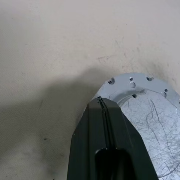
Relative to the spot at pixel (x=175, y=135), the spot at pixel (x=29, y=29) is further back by 3.0 cm.
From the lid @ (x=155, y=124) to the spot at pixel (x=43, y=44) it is 11.7 cm.
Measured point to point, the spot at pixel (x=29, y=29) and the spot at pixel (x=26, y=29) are 0.3 cm apart.
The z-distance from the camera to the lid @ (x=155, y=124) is 10.3 cm.
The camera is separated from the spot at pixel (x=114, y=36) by 19.7 cm.
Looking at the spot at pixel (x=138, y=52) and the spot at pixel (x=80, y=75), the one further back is the spot at pixel (x=138, y=52).
